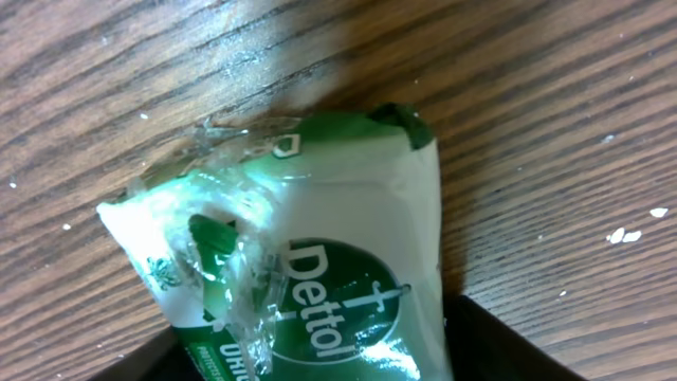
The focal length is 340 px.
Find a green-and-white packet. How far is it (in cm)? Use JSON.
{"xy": [278, 241], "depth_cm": 5.7}
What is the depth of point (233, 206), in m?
0.06
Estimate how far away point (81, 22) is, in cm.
6.4
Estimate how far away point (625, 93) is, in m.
0.07
